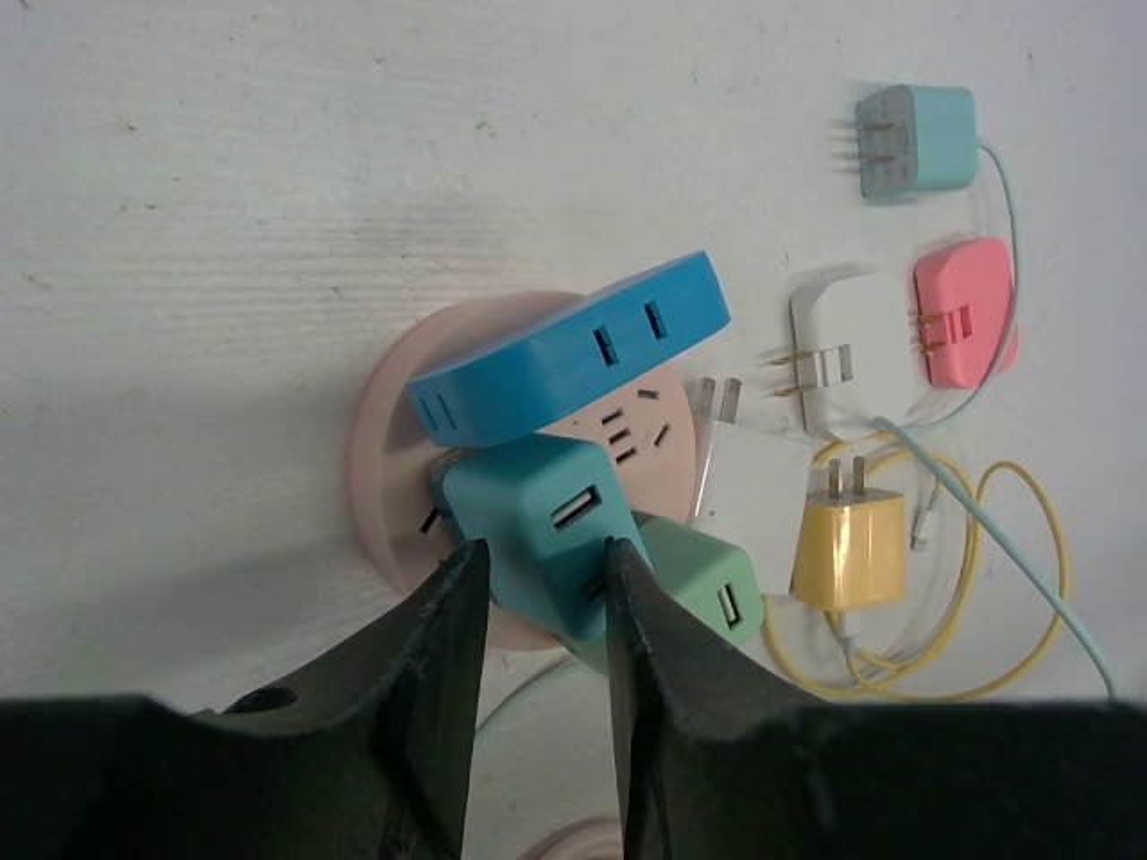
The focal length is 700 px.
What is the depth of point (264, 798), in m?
0.047
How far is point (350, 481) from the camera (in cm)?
18.9
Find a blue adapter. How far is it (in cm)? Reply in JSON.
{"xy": [574, 350], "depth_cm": 12.4}
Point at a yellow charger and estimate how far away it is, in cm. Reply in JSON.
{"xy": [852, 547], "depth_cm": 26.5}
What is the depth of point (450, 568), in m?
0.125
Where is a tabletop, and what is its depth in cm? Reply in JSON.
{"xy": [215, 215], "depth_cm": 16.7}
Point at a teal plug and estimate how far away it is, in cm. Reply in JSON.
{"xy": [538, 502], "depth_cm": 13.6}
